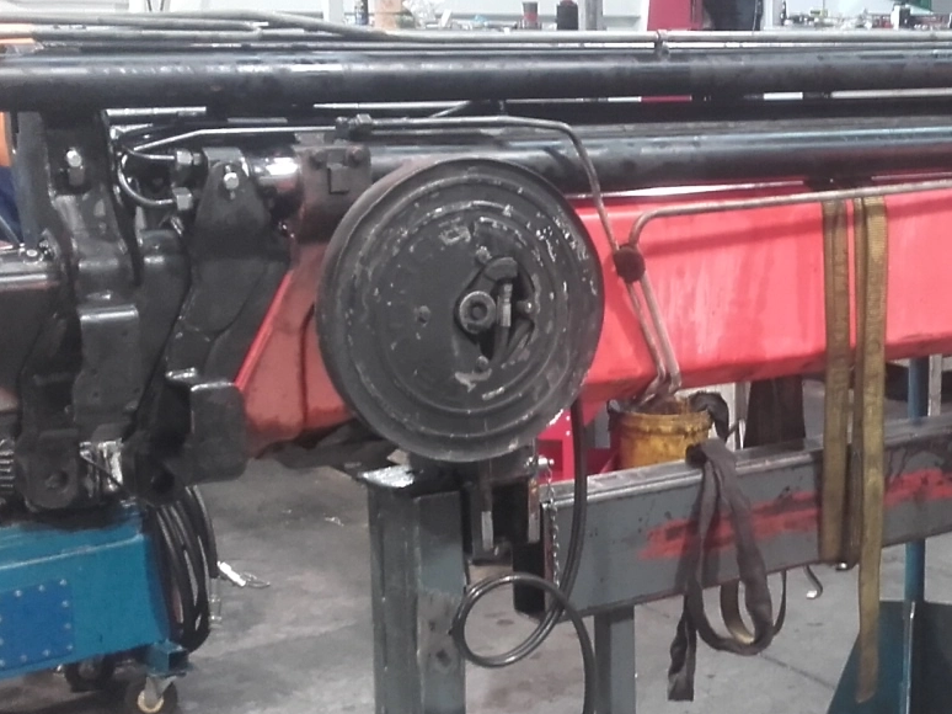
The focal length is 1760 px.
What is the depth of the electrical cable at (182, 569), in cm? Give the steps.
Edges: (172, 493), (203, 643)
Physical span ~ 34.9 cm
Span in the image = sqrt((203 - 172)**2 + (643 - 493)**2) = 153 px
Distance from the camera = focal length * physical span / span in the image = 1760 * 34.9 / 153 = 401.5 cm
